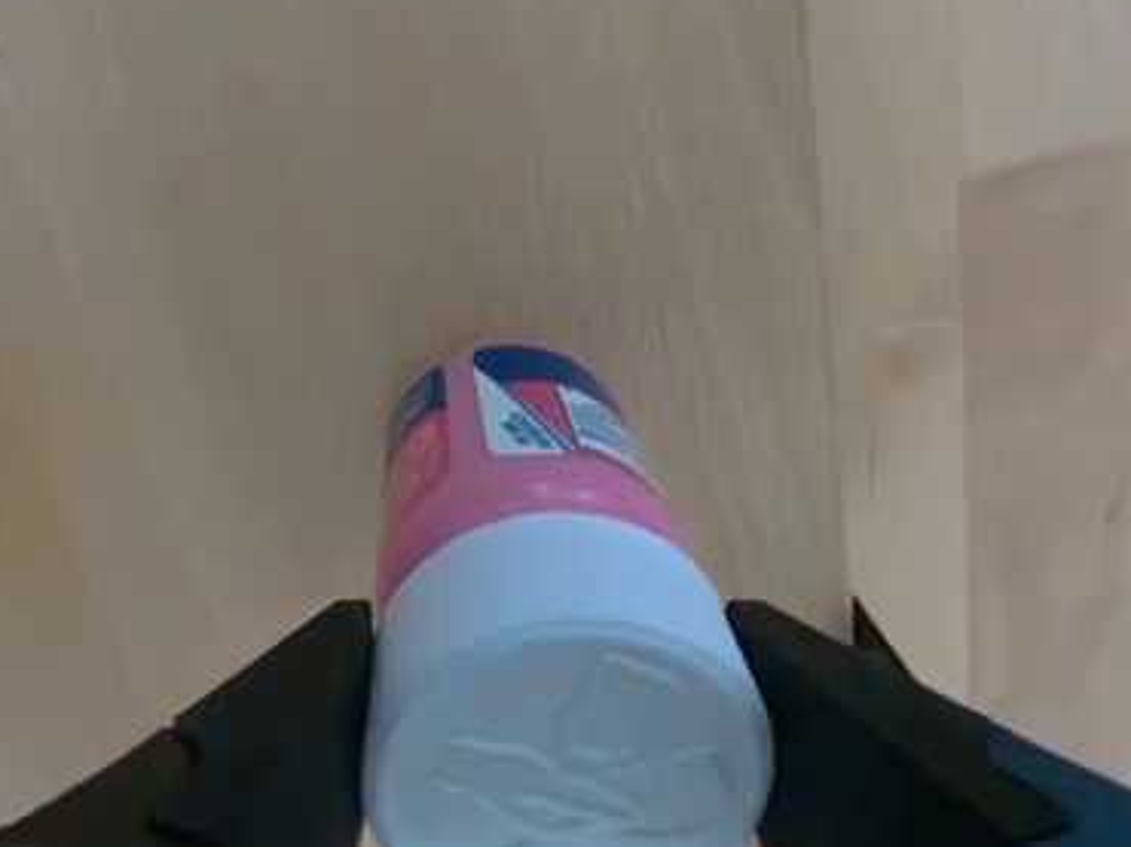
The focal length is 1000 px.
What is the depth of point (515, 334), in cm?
15.5
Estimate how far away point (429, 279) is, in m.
0.15
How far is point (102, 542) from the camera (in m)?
0.17
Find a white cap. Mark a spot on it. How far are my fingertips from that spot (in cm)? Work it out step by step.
Where the fingertips would meet: pixel (565, 637), depth: about 10.9 cm
White cap: pixel (551, 646), depth: about 8.2 cm
Ahead = object depth - fingertip depth = 8.2 - 10.9 = -2.7 cm
Right of the fingertips: about -0.4 cm
Down from the fingertips: about -0.4 cm
Straight-line distance = sqrt(ahead^2 + right^2 + down^2) = sqrt((-2.7)^2 + (-0.4)^2 + (-0.4)^2) = 2.8 cm
